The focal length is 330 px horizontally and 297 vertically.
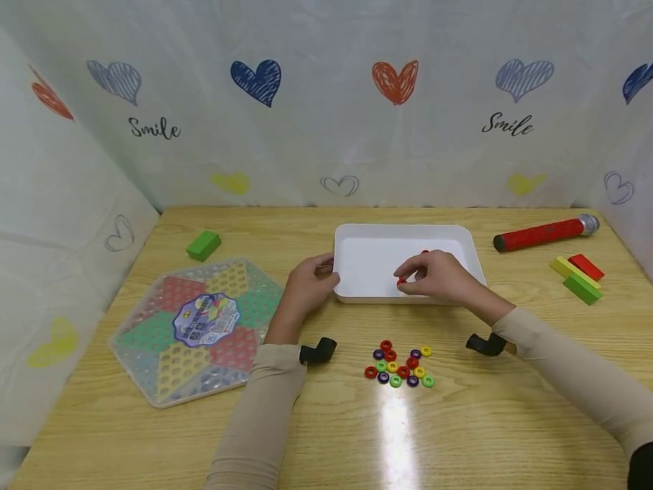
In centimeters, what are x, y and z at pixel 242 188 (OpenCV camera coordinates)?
(-17.6, -13.4, 73.2)

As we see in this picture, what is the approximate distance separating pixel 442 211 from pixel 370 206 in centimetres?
16.6

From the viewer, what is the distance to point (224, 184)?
28.31 inches

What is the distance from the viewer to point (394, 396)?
482 mm

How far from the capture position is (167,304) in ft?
1.961

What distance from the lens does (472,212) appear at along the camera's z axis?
0.743 meters

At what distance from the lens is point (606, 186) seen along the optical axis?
68.8cm

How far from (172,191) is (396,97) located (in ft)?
1.637

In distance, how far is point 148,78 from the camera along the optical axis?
527 mm

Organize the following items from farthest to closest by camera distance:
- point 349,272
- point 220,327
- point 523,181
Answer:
point 523,181 → point 349,272 → point 220,327

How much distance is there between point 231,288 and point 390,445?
37.1 centimetres

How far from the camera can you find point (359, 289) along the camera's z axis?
59.2cm

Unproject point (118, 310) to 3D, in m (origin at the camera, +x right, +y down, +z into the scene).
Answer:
(-0.349, 0.123, 0.603)

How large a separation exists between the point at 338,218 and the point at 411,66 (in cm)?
36.5

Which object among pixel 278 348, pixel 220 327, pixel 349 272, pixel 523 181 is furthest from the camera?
pixel 523 181

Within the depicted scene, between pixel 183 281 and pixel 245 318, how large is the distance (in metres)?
0.149

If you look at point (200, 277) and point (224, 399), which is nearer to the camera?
point (224, 399)

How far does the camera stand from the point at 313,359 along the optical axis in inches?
19.76

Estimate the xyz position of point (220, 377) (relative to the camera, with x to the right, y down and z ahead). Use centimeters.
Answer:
(-15.5, 21.8, 51.2)

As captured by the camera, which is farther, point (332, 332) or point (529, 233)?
point (529, 233)

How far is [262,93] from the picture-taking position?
54.2 cm

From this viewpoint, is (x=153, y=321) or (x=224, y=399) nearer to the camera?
(x=224, y=399)

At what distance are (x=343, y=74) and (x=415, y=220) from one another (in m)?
0.363
